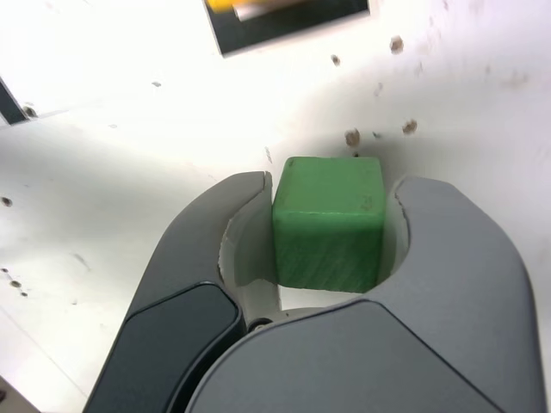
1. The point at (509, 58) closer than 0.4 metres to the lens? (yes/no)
Yes
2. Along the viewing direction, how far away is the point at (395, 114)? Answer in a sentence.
In this image, the depth of the point at (395, 114) is roughly 0.233 metres.
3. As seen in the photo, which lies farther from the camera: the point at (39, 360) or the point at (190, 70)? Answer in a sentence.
Of the point at (39, 360) and the point at (190, 70), the more remote from the camera is the point at (39, 360).
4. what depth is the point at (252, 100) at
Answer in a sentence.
The point at (252, 100) sits 0.239 metres from the camera.
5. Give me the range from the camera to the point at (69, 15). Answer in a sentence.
In this image, the depth of the point at (69, 15) is roughly 0.223 metres.
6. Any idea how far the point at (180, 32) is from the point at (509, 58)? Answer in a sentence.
The straight-line distance between the point at (180, 32) and the point at (509, 58) is 0.211 metres.
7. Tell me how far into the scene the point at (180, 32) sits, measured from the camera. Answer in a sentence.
Measured from the camera, the point at (180, 32) is 0.221 metres away.
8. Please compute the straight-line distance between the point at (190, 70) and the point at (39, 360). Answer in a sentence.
Measured point to point, the point at (190, 70) and the point at (39, 360) are 0.462 metres apart.
